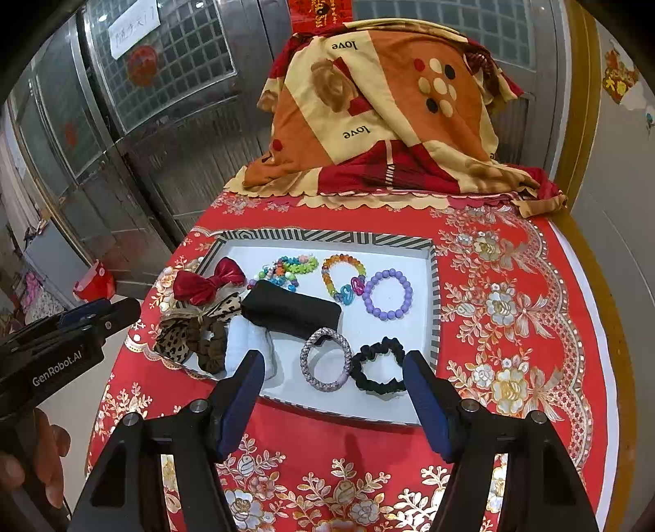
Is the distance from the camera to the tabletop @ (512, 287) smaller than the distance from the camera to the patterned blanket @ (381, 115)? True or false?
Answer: True.
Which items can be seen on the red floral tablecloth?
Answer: A white tray holding beaded bracelets, hair ties, scrunchies and a black pouch-like item, with a patterned cloth draped over something behind it.
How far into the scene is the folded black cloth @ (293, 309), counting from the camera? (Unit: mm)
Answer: 269 mm.
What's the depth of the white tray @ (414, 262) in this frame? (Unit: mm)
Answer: 328 mm.
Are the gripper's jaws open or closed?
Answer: The gripper's jaws are open.
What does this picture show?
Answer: A robotic gripper reaches toward a white tray of colorful bracelets and hair accessories on a table with a red floral cloth, with metal doors in the background.
